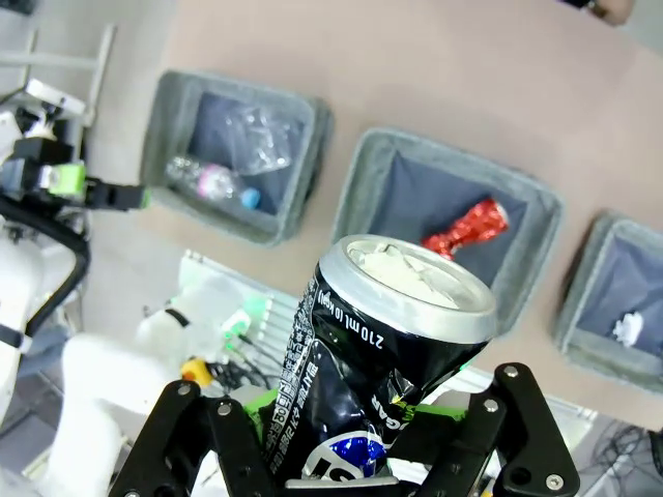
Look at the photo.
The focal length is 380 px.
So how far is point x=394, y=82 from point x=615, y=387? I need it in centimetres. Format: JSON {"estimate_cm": 64}
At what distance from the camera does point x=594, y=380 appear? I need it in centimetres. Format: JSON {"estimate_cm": 52}
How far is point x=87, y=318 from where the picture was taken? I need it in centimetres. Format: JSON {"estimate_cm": 230}
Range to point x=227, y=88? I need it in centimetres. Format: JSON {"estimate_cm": 57}
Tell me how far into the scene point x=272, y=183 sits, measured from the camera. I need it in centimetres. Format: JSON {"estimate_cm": 60}
